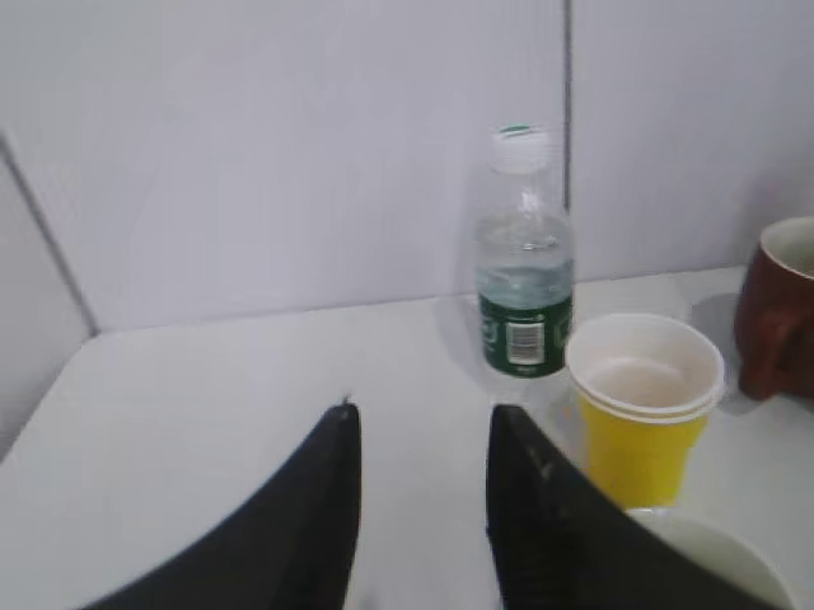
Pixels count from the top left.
The gap from the gripper tips to the red mug is around 31.2 cm.
